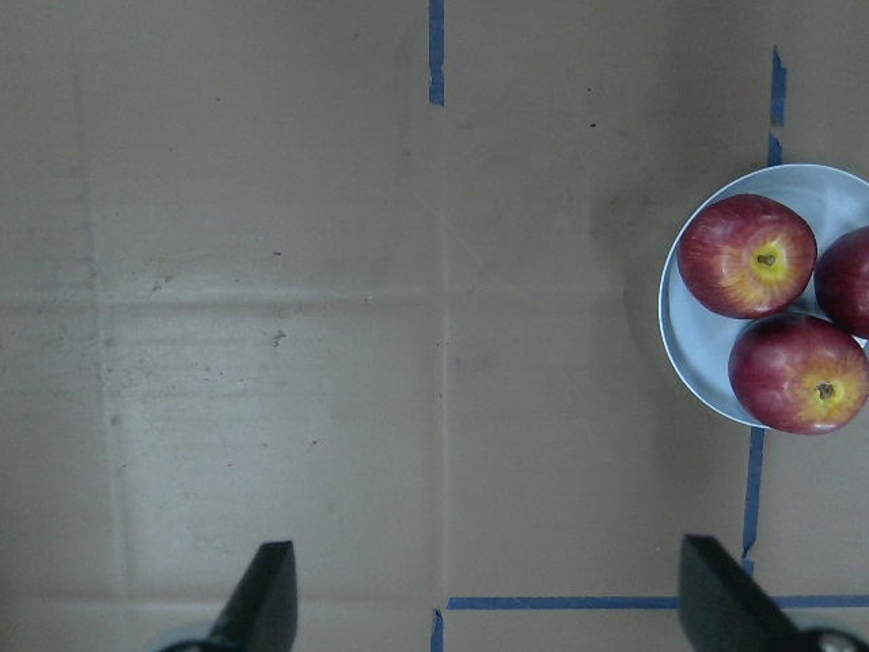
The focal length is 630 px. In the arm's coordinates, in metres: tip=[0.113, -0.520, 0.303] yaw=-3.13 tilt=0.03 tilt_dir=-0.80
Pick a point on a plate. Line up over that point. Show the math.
Plate: pixel (831, 197)
Going straight down, the gripper lands at: (463, 375)
Error right in the image ≈ 0.258 m
Error up in the image ≈ 0.122 m
Image right, in the arm's axes = (cos(yaw), sin(yaw)) = (cos(-3.13), sin(-3.13)) = (-1.000, -0.012)
Image up, in the arm's axes = (-sin(yaw), cos(yaw)) = (0.012, -1.000)
Move = error right × image right + error up × image up = 0.258 × (-1.000, -0.012) + 0.122 × (0.012, -1.000) = (-0.257, -0.125) m
Target = tip + move = (0.113, -0.520) + (-0.257, -0.125) = (-0.144, -0.645) m
Length of the move = √((-0.257)² + (-0.125)²) = 0.286 m
Lined up before the move (within 0.02 m)? 0.286 ≥ 0.02, so no
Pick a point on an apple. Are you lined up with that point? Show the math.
Apple: pixel (747, 251)
Going straight down, the gripper lands at: (463, 375)
Error right in the image ≈ 0.172 m
Error up in the image ≈ 0.083 m
Image right, in the arm's axes = (cos(yaw), sin(yaw)) = (cos(-3.13), sin(-3.13)) = (-1.000, -0.012)
Image up, in the arm's axes = (-sin(yaw), cos(yaw)) = (0.012, -1.000)
Move = error right × image right + error up × image up = 0.172 × (-1.000, -0.012) + 0.083 × (0.012, -1.000) = (-0.171, -0.085) m
Target = tip + move = (0.113, -0.520) + (-0.171, -0.085) = (-0.058, -0.605) m
Length of the move = √((-0.171)² + (-0.085)²) = 0.191 m
Lined up (within 0.02 m)? 0.191 ≥ 0.02, so no
